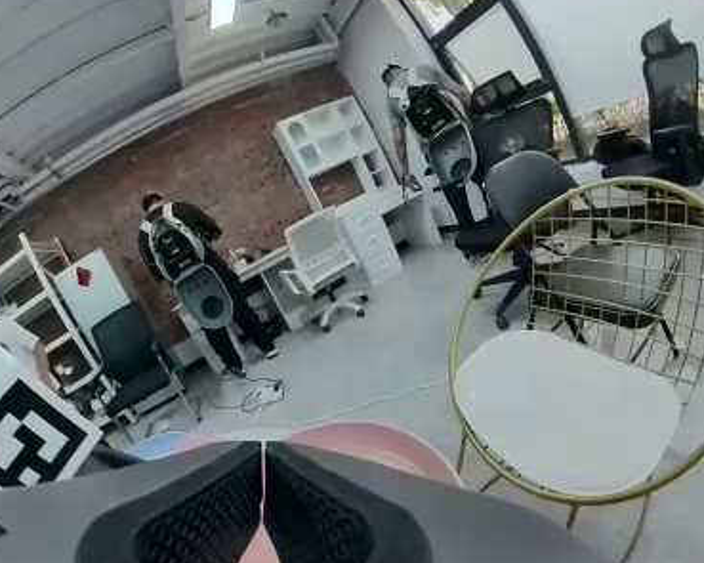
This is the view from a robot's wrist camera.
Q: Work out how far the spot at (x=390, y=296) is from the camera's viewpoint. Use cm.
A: 243.8 cm or so.
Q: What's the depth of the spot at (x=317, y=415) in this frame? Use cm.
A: Roughly 139.7 cm.
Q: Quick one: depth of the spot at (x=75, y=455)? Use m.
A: The spot at (x=75, y=455) sits about 0.088 m away.
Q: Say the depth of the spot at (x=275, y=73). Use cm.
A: The camera is 278.0 cm from the spot at (x=275, y=73).
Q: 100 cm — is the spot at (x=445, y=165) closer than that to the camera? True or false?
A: false
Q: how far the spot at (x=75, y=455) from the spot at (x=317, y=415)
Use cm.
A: About 143.8 cm.
